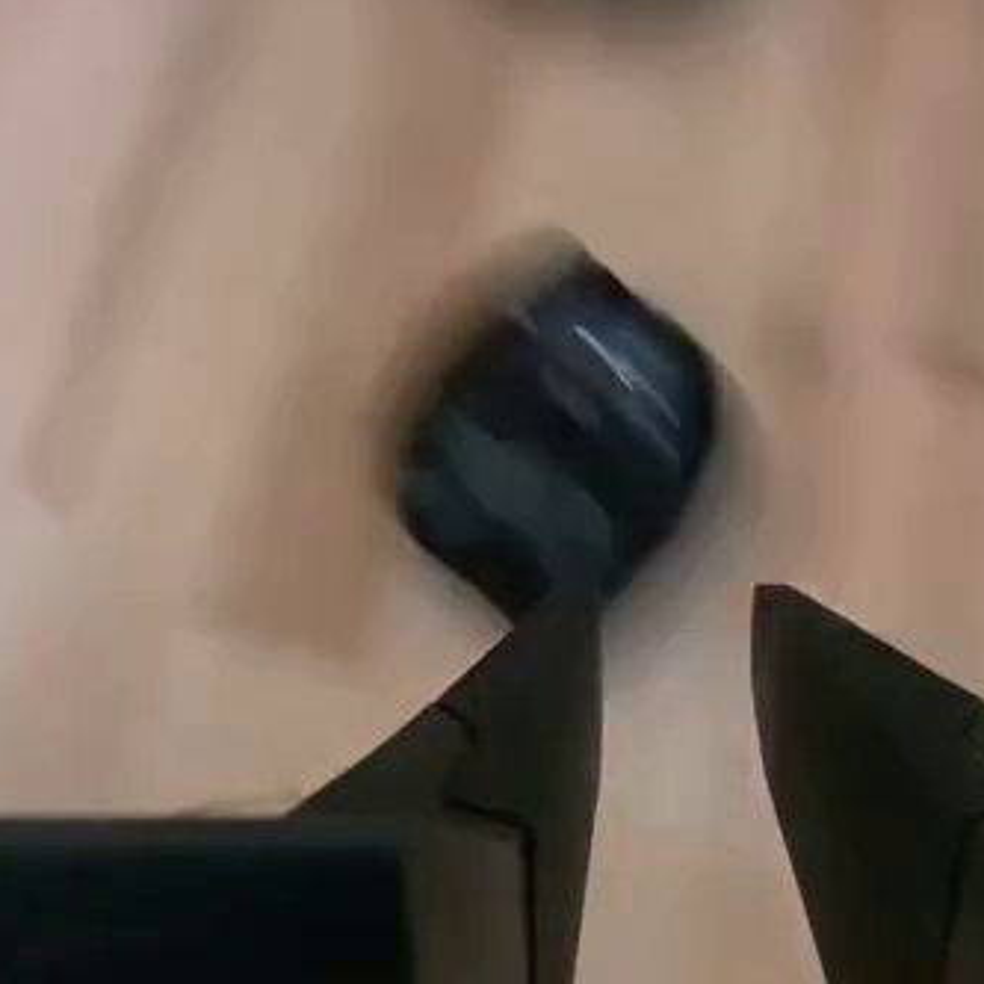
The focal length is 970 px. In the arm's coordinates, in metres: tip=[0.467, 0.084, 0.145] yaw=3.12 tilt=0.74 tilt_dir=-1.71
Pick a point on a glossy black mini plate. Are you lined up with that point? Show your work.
Glossy black mini plate: at (559, 468)
Spot straight below the gripper: (565, 745)
Error right in the image ≈ -0.004 m
Error up in the image ≈ 0.065 m
Image right, in the arm's axes = (cos(yaw), sin(yaw)) = (cos(3.12), sin(3.12)) = (-1.000, 0.022)
Image up, in the arm's axes = (-sin(yaw), cos(yaw)) = (-0.022, -1.000)
Move = error right × image right + error up × image up = -0.004 × (-1.000, 0.022) + 0.065 × (-0.022, -1.000) = (0.003, -0.065) m
Target = tip + move = (0.467, 0.084) + (0.003, -0.065) = (0.470, 0.019) m
Length of the move = √(0.003² + (-0.065)²) = 0.065 m
Lined up (within 0.02 m)? 0.065 ≥ 0.02, so no
